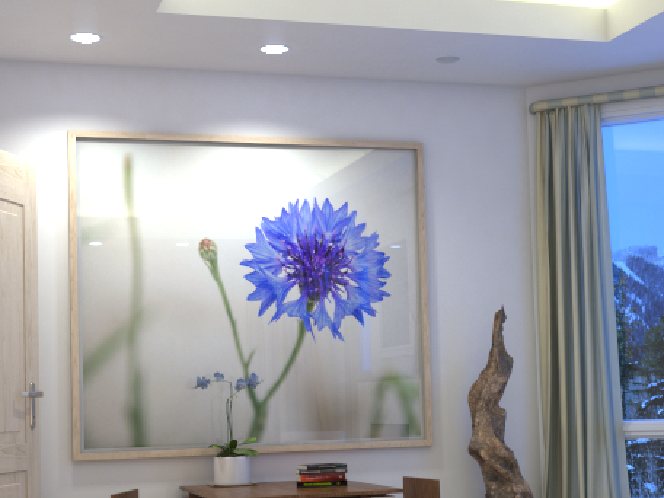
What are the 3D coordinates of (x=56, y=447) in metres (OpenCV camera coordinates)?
(-1.20, 0.87, 5.62)

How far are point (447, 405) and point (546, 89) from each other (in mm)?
1653

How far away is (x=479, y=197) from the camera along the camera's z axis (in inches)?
250

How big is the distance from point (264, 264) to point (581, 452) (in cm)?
175

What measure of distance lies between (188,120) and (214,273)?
2.34 feet

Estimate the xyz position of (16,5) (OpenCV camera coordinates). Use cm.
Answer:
(-120, -93, 500)

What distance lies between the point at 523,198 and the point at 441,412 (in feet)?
3.77

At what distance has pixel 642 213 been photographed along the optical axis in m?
6.24

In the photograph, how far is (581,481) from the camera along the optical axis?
6.06 metres

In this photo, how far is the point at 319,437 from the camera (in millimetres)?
5956

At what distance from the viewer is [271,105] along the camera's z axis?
6098 millimetres

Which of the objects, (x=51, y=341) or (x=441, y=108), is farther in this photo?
(x=441, y=108)

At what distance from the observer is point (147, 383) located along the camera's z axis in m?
5.76

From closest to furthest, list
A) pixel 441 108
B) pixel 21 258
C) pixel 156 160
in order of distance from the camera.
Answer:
pixel 21 258 → pixel 156 160 → pixel 441 108

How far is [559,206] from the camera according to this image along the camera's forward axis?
6266mm

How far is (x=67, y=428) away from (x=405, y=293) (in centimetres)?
170

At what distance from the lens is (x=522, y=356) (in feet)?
20.7

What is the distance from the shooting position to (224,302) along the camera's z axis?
590cm

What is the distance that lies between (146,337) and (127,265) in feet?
1.08

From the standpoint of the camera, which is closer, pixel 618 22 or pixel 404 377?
pixel 618 22

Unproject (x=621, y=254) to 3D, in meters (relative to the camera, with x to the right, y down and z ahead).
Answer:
(1.41, 0.03, 6.27)

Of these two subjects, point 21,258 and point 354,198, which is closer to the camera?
point 21,258

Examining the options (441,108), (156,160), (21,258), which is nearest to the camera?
(21,258)
